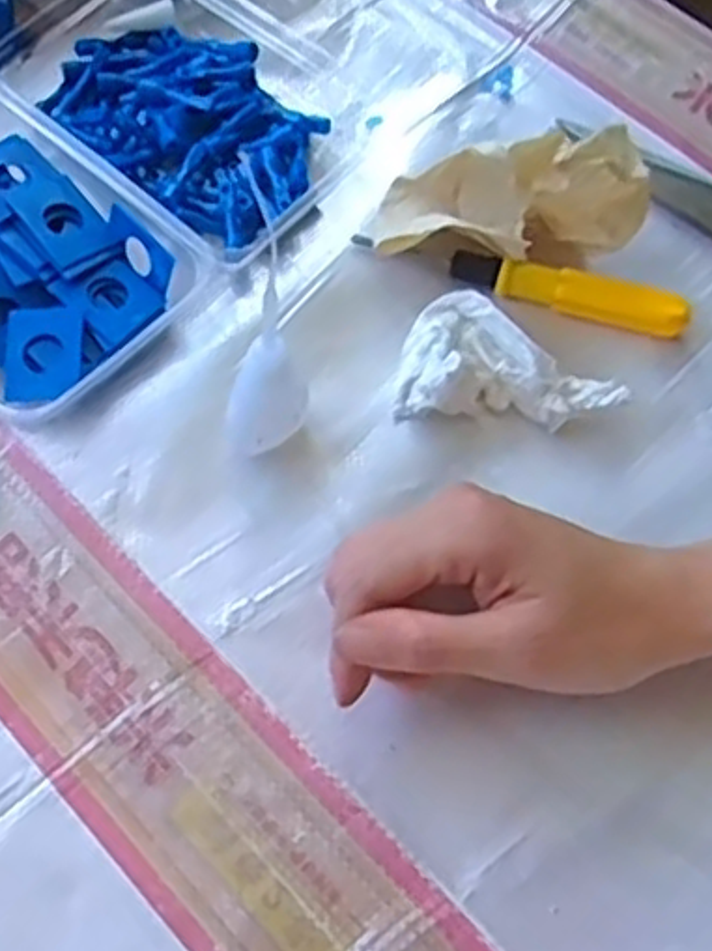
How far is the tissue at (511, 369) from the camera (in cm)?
44.6
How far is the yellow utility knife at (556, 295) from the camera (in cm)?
46.7
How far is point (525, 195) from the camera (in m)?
0.446
